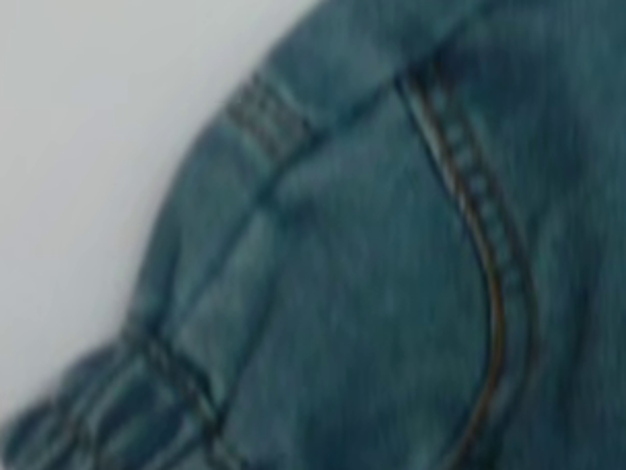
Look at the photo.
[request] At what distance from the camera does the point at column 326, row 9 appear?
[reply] Roughly 28.7 cm from the viewpoint.
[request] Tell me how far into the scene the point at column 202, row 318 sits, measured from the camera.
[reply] About 27.2 cm.
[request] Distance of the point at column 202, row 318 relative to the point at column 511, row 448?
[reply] 7.2 cm or so.
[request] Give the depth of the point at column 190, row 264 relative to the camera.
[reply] 27.6 cm.
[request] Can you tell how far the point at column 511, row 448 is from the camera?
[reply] I'd estimate 25.8 cm.
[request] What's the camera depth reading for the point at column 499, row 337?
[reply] Its depth is about 26.4 cm.
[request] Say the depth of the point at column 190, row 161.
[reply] The camera is 28.2 cm from the point at column 190, row 161.
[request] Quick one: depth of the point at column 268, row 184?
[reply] Around 27.8 cm.
